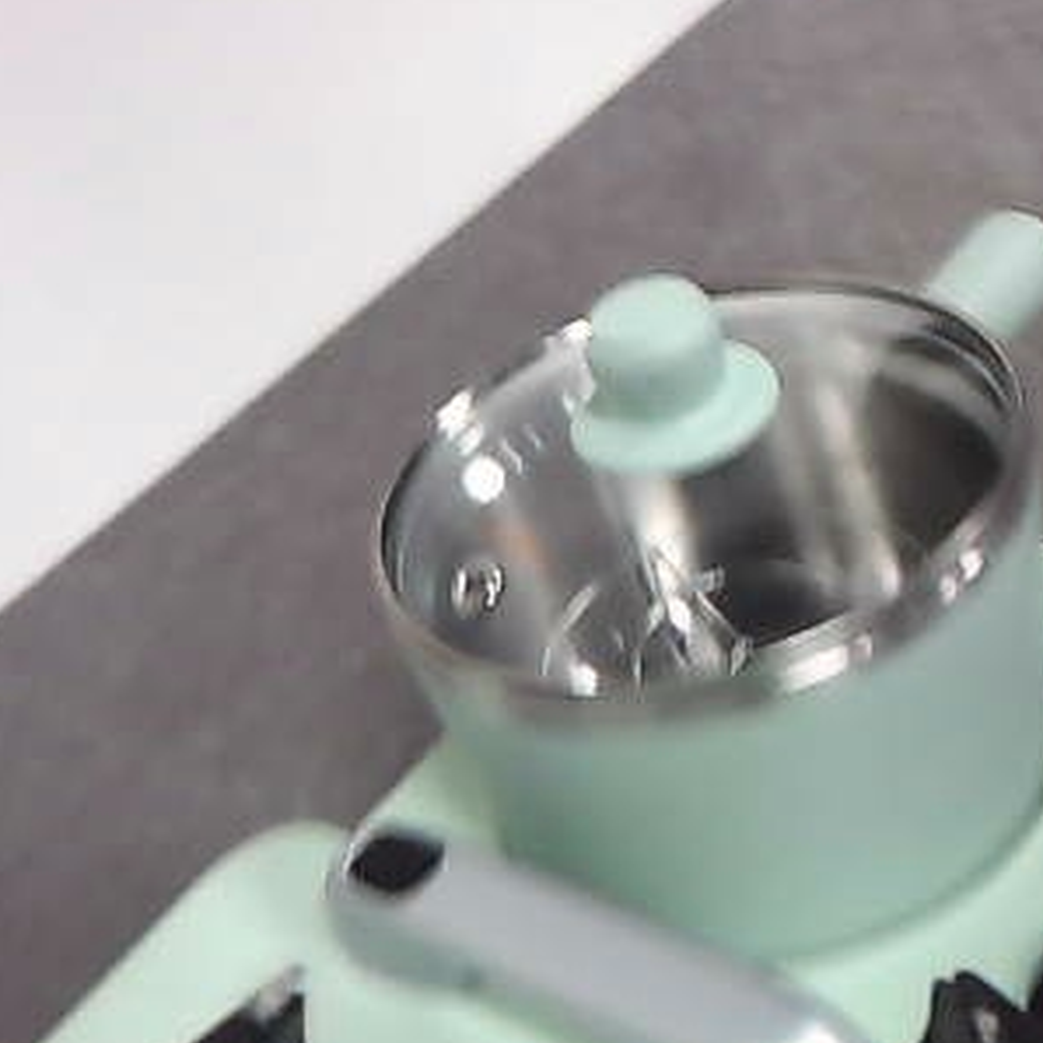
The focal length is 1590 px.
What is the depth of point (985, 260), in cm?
46.0
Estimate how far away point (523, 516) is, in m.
0.425
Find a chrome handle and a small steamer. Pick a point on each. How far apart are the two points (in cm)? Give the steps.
Chrome handle: pixel (649, 1020), depth ≈ 29.2 cm
Small steamer: pixel (789, 740), depth ≈ 32.8 cm
Offset across the image ≈ 5.8 cm
Depth offset = 32.8 - 29.2 = 3.6 cm
Straight-line distance = sqrt(offset across the image^2 + depth offset^2) = sqrt(5.8^2 + 3.6^2) = 6.8 cm
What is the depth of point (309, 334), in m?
0.807
